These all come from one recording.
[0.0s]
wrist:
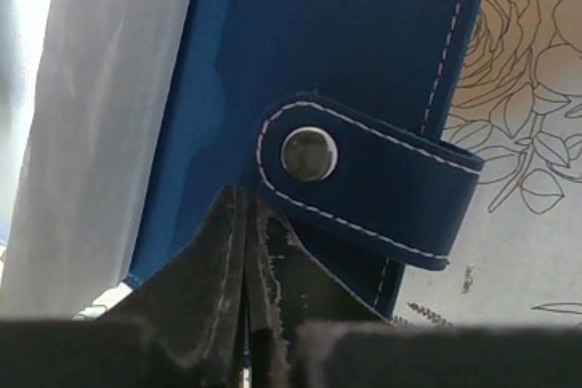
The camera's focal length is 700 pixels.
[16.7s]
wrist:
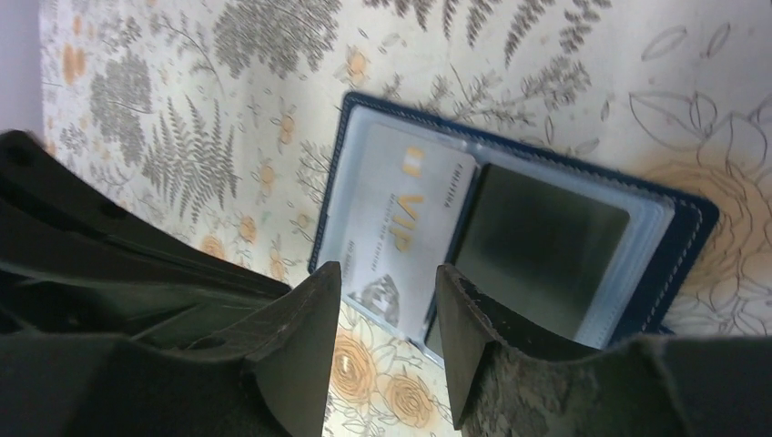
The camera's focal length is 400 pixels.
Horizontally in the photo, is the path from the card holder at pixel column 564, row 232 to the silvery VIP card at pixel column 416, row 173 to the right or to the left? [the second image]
left
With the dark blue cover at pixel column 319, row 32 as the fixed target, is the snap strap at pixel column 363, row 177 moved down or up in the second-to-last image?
up
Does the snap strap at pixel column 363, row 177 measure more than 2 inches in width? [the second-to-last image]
nope
